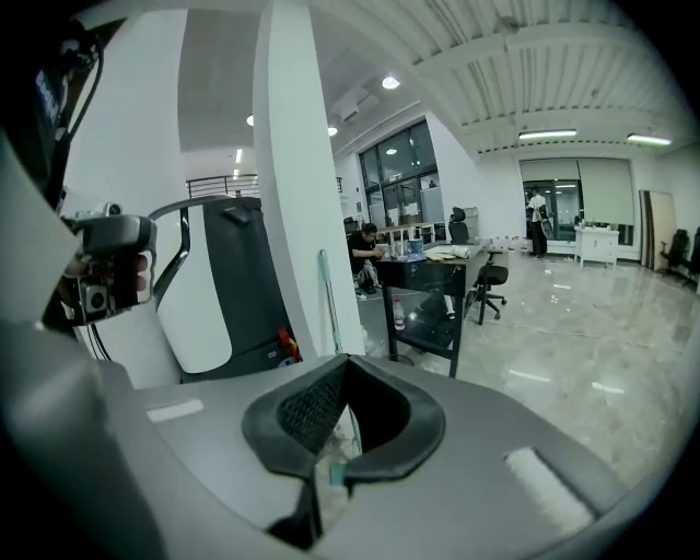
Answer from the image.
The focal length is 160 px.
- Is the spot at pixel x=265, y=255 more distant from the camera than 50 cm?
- Yep.
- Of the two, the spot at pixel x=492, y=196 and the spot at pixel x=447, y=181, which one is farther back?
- The spot at pixel x=447, y=181.
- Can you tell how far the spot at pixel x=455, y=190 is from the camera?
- 420 cm.
